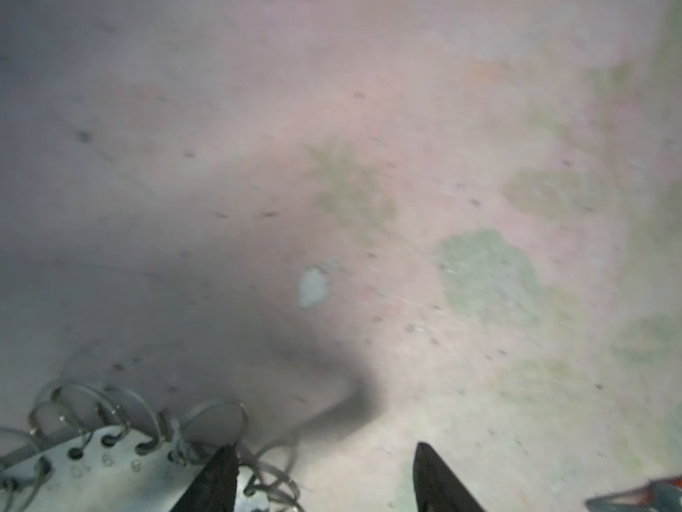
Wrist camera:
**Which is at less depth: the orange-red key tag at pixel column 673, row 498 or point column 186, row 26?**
I'd say point column 186, row 26.

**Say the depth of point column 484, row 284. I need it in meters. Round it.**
0.11 m, roughly.

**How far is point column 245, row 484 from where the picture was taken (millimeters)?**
The depth is 97 mm.

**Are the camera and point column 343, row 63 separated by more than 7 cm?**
yes

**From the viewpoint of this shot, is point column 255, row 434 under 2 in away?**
no

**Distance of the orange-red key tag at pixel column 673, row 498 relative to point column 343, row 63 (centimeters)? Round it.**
Around 23 cm, point to point.

